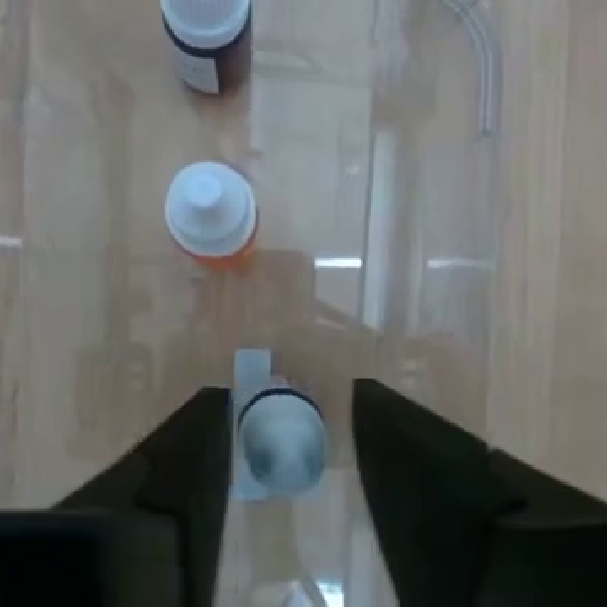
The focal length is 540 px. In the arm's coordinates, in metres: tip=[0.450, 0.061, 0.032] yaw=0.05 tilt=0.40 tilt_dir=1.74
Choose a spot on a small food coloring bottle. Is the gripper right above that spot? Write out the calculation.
Small food coloring bottle: at (279, 442)
Spot straight below the gripper: (292, 399)
Gap right in the picture ~ -0.002 m
Gap up in the picture ~ -0.007 m
Picture right, in the arm's axes = (cos(yaw), sin(yaw)) = (cos(0.05), sin(0.05)) = (0.999, 0.050)
Picture up, in the arm's axes = (-sin(yaw), cos(yaw)) = (-0.050, 0.999)
Move = gap right * picture right + gap up * picture up = -0.002 * (0.999, 0.050) + (-0.007) * (-0.050, 0.999) = (-0.002, -0.007) m
New position = tip + move = (0.450, 0.061) + (-0.002, -0.007) = (0.448, 0.054) m
Distance to move = sqrt((-0.002)**2 + (-0.007)**2) = 0.007 m
Lined up (within 0.02 m)? 0.007 < 0.02, so yes
